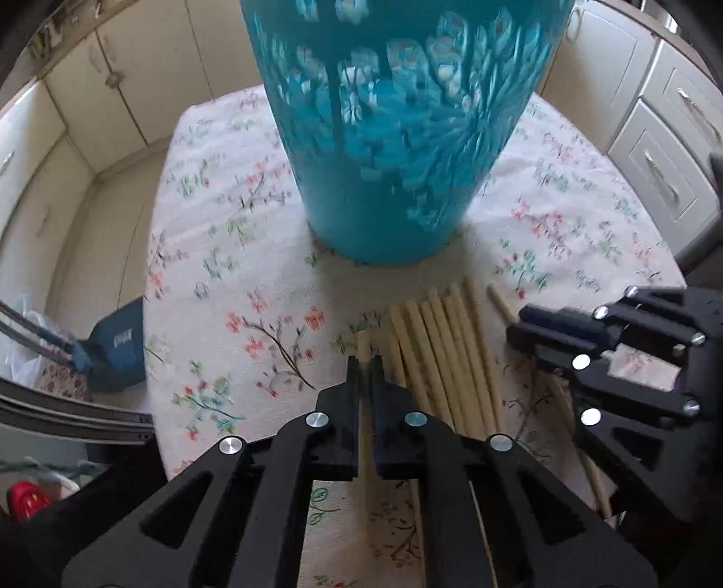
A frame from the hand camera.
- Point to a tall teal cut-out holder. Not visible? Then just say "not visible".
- [384, 158]
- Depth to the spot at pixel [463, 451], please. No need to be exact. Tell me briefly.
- Depth: 6 centimeters.
